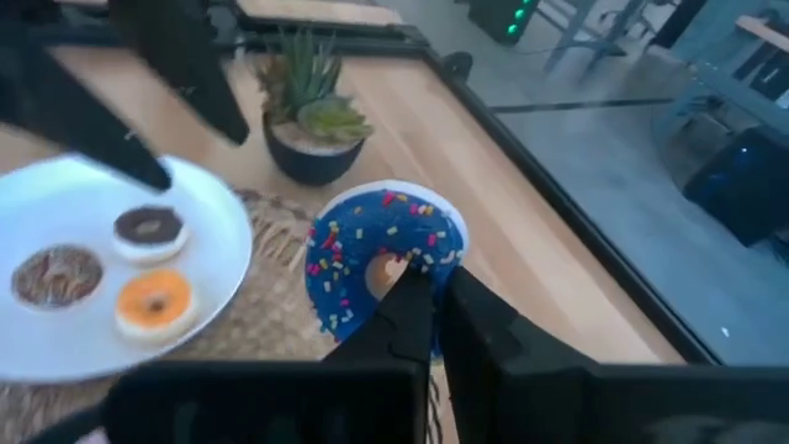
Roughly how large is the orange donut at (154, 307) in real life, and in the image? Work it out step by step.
Real span: about 4.9 cm
Opposite edges: (155, 270), (155, 341)
Span in the image = 341 - 270 = 71 px
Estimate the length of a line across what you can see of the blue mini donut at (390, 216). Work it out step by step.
Real span: about 4.5 cm
Opposite edges: (306, 283), (458, 212)
Span in the image = sqrt((458 - 306)^2 + (283 - 212)^2) = 168 px
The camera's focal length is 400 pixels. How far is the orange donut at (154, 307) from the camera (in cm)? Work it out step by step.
Distance from the camera = focal length * real span / span in the image = 400 * 4.9 / 71 = 27.6 cm
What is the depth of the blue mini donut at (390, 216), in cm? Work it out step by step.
Distance from the camera = focal length * real span / span in the image = 400 * 4.5 / 168 = 10.7 cm
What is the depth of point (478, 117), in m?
0.610
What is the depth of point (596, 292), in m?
0.435
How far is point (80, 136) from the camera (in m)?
0.120
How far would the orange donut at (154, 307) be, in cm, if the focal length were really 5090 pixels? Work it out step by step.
Distance from the camera = focal length * real span / span in the image = 5090 * 4.9 / 71 = 351.3 cm
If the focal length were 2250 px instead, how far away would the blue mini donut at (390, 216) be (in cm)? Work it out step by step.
Distance from the camera = focal length * real span / span in the image = 2250 * 4.5 / 168 = 60.3 cm
